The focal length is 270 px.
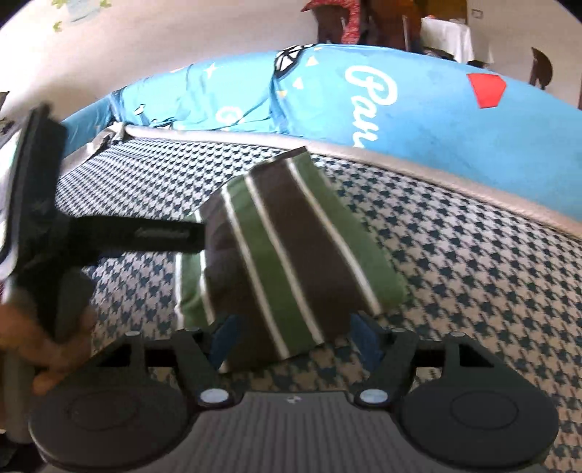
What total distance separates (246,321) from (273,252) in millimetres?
65

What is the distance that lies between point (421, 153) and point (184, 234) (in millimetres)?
341

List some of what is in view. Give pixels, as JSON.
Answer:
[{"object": "white cloth", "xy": [447, 36]}]

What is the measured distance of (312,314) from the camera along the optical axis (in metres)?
0.202

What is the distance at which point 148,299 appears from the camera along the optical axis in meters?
0.255

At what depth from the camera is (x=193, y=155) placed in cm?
48.1

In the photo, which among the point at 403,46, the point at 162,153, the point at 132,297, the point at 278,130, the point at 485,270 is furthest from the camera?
the point at 403,46

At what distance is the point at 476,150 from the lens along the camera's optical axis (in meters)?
0.294

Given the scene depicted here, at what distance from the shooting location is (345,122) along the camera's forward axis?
1.267ft

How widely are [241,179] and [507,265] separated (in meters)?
0.299

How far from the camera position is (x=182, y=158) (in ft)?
1.583

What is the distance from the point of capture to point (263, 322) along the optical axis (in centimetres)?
20.8

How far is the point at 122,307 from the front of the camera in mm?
250

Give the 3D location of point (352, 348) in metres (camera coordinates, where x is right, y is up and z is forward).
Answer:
(0.046, -0.075, 0.200)

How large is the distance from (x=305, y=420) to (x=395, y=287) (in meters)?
0.164

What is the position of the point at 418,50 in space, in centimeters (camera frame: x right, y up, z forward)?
(64.2, 103.2, 98.6)

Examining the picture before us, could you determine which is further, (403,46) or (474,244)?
(403,46)

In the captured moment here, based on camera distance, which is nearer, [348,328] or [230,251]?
[348,328]
